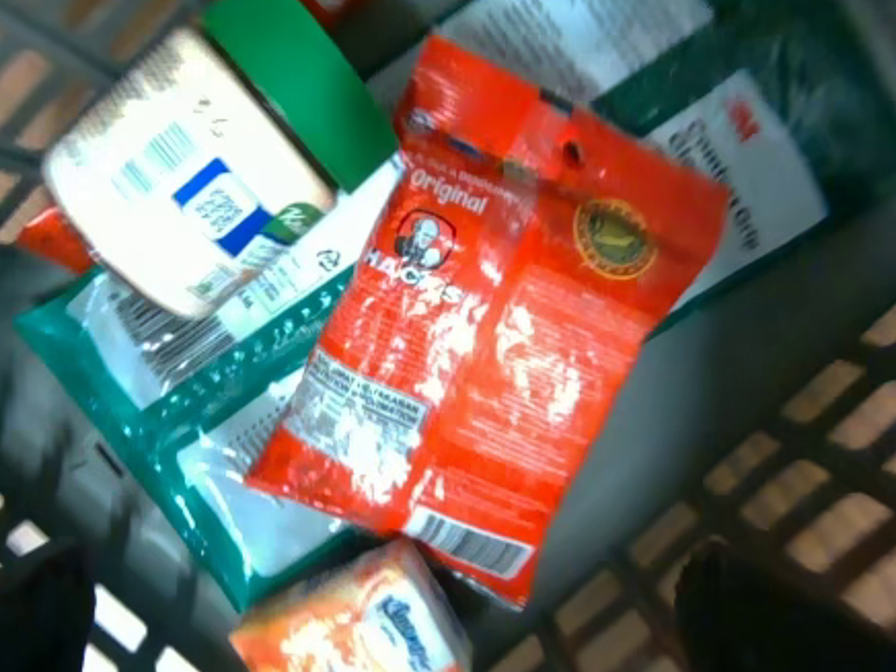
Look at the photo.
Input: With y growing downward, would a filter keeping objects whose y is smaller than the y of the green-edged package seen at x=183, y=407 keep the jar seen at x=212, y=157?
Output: Yes
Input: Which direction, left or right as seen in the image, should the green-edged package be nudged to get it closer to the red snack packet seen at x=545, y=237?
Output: Right
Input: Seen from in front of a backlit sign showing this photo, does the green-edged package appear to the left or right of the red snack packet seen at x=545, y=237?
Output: Left
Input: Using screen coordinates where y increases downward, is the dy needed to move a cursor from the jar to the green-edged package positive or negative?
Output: Positive
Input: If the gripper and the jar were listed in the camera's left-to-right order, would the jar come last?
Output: No
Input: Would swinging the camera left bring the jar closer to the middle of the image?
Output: Yes
